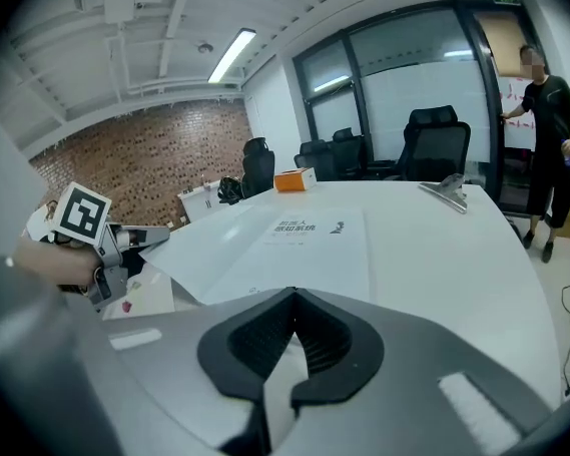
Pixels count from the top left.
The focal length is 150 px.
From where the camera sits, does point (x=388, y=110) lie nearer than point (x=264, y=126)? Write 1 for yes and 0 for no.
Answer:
1
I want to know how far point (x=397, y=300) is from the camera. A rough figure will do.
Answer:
Approximately 11 centimetres.
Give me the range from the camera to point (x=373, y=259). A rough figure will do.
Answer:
Approximately 16 centimetres.
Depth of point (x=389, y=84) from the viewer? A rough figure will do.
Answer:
Approximately 111 centimetres.
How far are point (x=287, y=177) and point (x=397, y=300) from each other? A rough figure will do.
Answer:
Approximately 53 centimetres.
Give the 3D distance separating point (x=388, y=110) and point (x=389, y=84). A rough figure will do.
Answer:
Approximately 35 centimetres.
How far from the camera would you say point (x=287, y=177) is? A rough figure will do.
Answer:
Approximately 56 centimetres.
